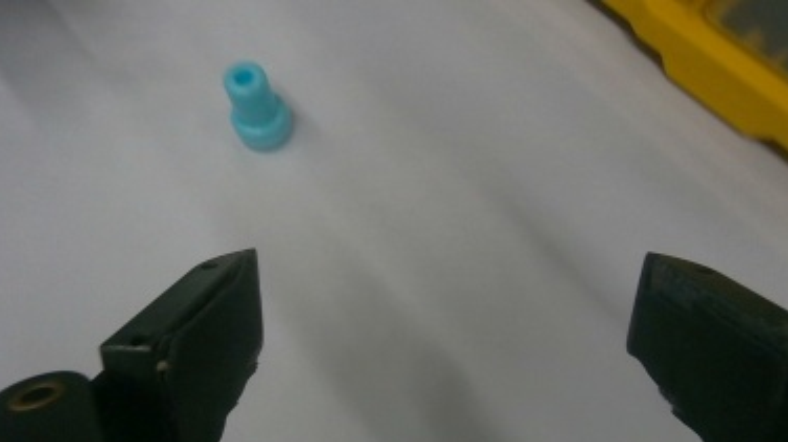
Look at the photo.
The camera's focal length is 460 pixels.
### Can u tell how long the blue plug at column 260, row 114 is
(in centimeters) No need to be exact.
Roughly 4 centimeters at its longest.

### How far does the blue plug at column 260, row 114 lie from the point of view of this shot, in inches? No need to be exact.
Maybe 8 inches.

